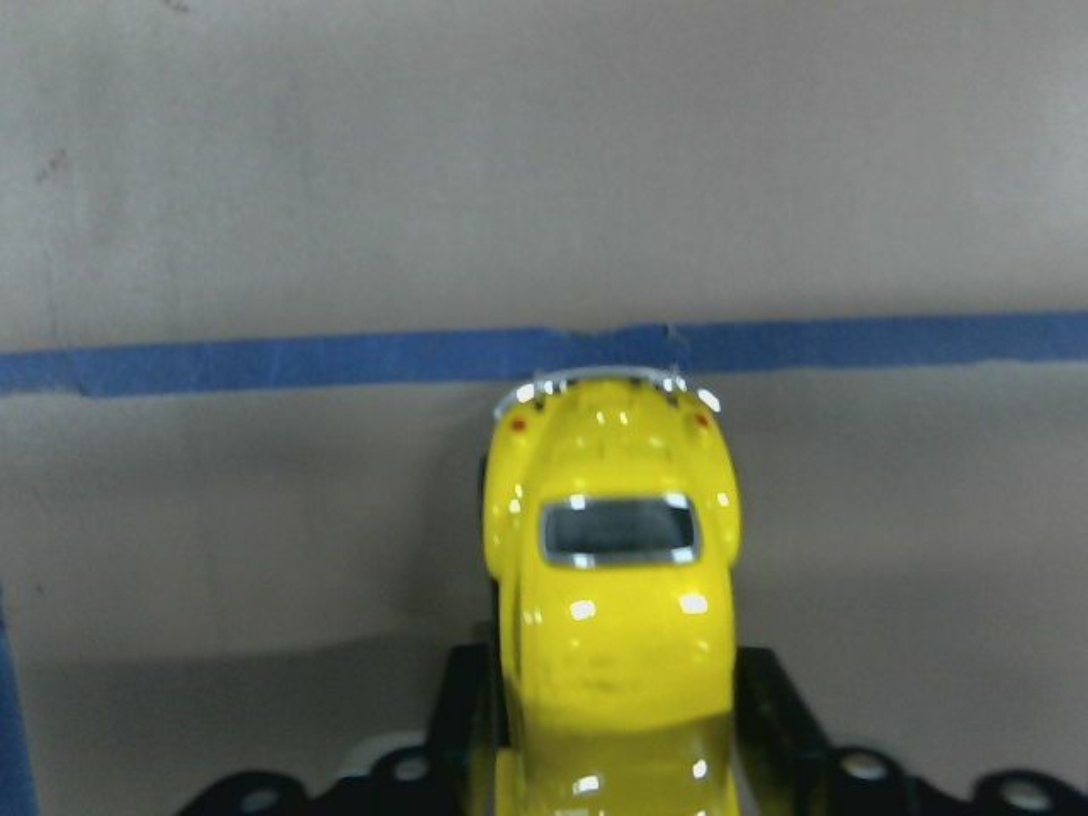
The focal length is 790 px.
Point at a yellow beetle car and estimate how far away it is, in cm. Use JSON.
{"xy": [609, 483], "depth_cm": 13.0}
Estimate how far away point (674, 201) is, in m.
0.153
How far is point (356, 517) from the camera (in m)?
0.164
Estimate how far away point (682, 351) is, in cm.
15.9
